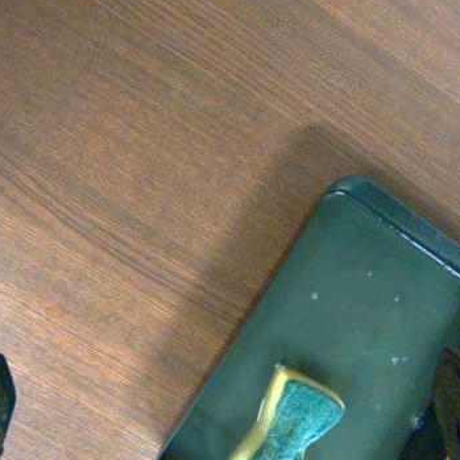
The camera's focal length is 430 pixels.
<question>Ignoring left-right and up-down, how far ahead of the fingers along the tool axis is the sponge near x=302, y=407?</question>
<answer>15.2 centimeters</answer>
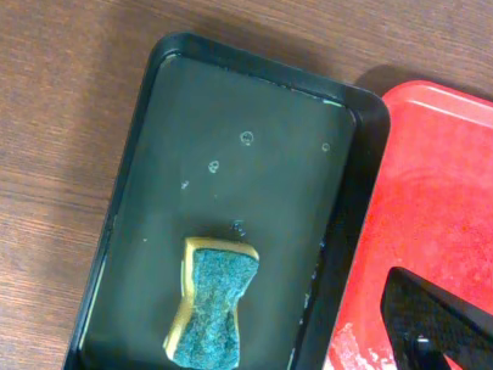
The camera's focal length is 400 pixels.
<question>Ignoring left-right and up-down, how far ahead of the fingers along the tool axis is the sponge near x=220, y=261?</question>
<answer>15.7 centimeters</answer>
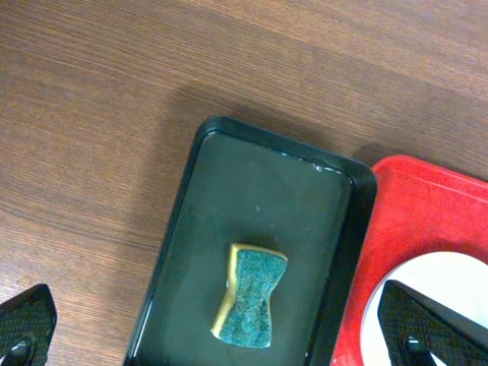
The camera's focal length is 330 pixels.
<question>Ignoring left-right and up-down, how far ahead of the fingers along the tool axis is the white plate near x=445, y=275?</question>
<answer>21.6 centimeters</answer>
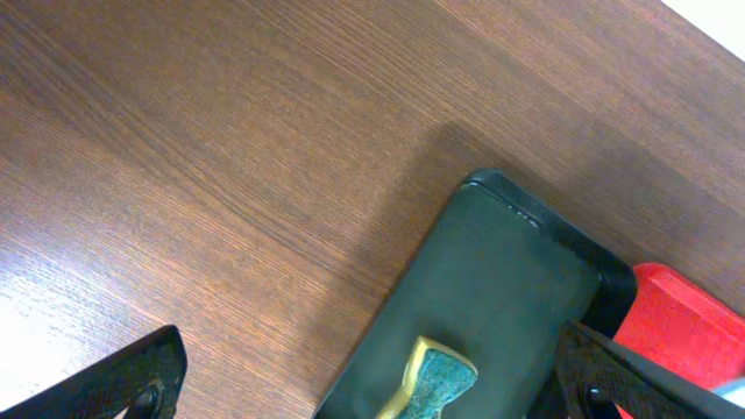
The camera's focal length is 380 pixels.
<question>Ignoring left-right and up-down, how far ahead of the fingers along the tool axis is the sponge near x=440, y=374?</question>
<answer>15.2 centimeters</answer>
